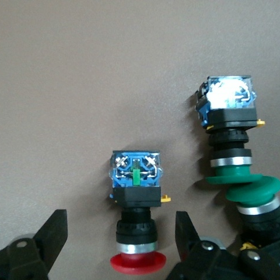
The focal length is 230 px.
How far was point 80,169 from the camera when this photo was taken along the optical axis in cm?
17.8

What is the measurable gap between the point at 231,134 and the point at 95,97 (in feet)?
0.354

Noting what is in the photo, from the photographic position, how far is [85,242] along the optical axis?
172 millimetres

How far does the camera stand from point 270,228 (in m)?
0.155

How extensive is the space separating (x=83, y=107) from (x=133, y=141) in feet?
0.163

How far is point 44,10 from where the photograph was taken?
0.191m

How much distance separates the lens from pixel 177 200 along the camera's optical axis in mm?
180

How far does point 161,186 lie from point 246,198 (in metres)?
0.062

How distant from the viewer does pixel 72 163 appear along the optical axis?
0.583 feet

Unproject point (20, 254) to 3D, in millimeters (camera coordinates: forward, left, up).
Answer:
(100, 54, -52)

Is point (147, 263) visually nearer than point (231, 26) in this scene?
Yes

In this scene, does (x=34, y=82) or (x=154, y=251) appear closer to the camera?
(x=154, y=251)

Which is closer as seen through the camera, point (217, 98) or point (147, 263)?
point (147, 263)

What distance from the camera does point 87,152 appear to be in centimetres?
18.0

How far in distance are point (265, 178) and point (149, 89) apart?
0.363 feet

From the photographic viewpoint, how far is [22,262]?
0.294 feet

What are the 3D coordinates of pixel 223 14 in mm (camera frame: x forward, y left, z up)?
(202, -74, 111)
